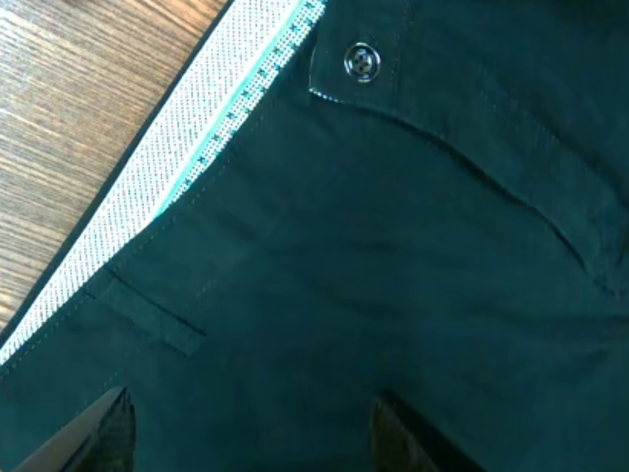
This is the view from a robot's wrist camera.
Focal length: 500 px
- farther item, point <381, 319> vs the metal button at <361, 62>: Point <381, 319>.
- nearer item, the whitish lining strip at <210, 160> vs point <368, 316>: The whitish lining strip at <210, 160>.
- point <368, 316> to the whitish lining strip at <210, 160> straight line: 10 centimeters.
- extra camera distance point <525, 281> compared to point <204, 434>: 4 centimeters.
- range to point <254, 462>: 22 centimeters.
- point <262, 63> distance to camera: 19 centimeters.
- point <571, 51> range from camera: 23 centimeters.
